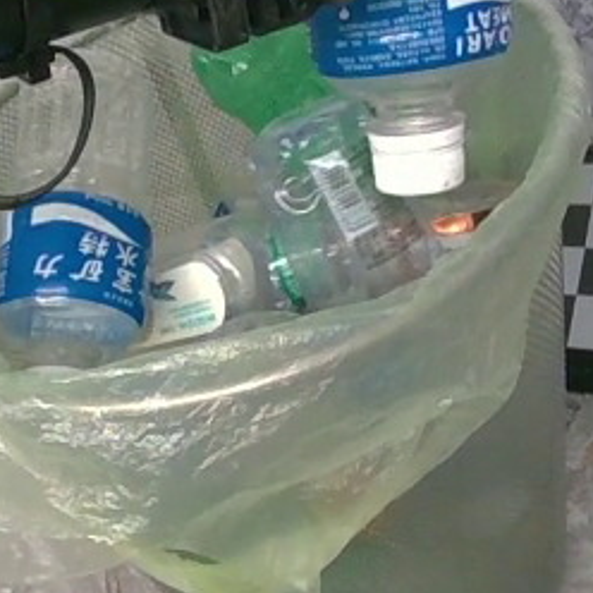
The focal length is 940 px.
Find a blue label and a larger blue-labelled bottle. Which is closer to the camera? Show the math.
Blue label: pixel (75, 245), depth ≈ 36.0 cm
Larger blue-labelled bottle: pixel (405, 49), depth ≈ 27.3 cm
Depths: 27.3 < 36.0
Closer: larger blue-labelled bottle
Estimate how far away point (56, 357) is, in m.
0.361
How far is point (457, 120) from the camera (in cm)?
29.8
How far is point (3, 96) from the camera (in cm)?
42.5
